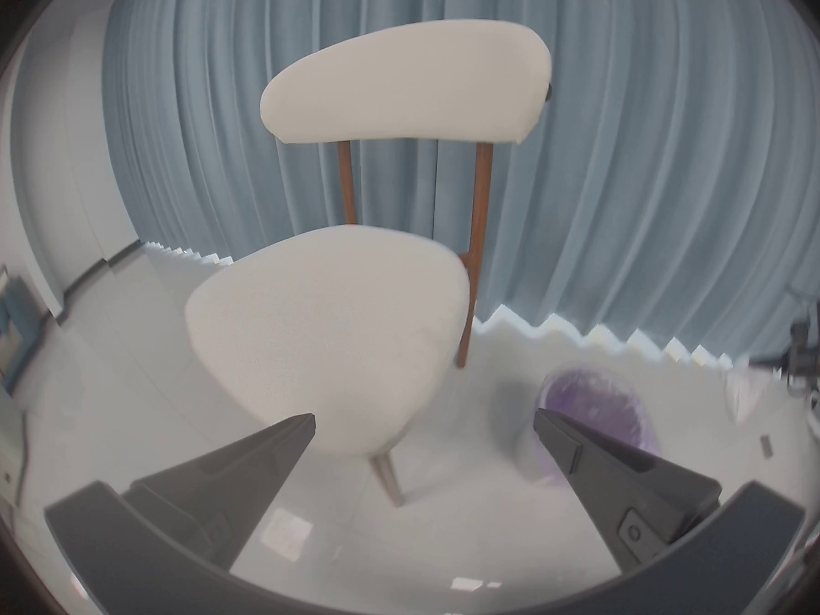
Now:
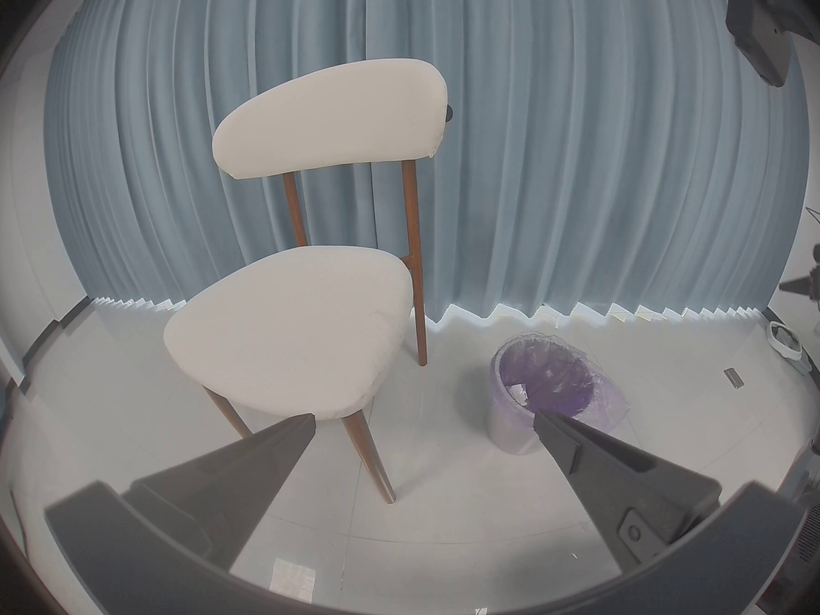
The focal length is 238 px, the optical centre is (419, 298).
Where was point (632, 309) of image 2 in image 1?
[690, 348]
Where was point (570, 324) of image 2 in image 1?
[623, 353]
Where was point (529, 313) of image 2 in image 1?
[583, 331]
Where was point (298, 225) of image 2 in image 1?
[349, 200]
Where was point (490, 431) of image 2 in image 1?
[516, 455]
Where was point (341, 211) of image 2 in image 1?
[400, 190]
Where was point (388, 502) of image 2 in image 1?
[394, 505]
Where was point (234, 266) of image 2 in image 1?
[282, 233]
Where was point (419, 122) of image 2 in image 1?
[510, 97]
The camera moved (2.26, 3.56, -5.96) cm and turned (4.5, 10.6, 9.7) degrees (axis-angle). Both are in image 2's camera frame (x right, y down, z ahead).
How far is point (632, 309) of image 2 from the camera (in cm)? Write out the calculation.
Match in image 1: (690, 348)
Lens distortion: too large to triangulate
Depth ~ 90.5 cm
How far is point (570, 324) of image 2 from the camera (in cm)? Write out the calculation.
Match in image 1: (623, 353)
Lens distortion: too large to triangulate
Depth ~ 90.9 cm
